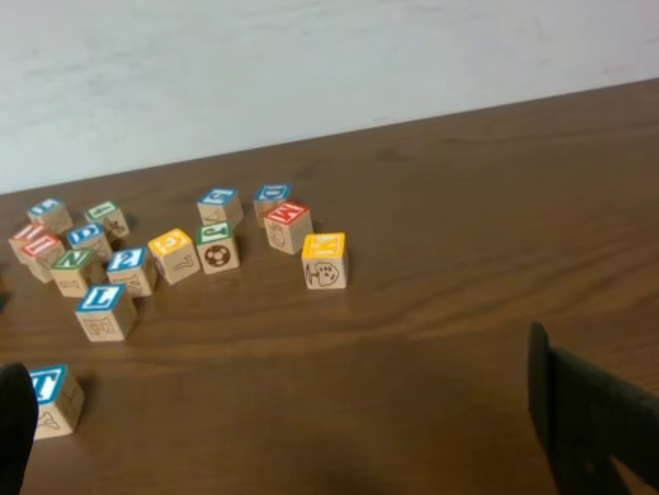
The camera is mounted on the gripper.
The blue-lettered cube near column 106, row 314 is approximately 44 mm in width.
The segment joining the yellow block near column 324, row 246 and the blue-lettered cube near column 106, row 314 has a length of 165 mm.
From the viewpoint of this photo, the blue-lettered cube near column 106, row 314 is 349 mm away.
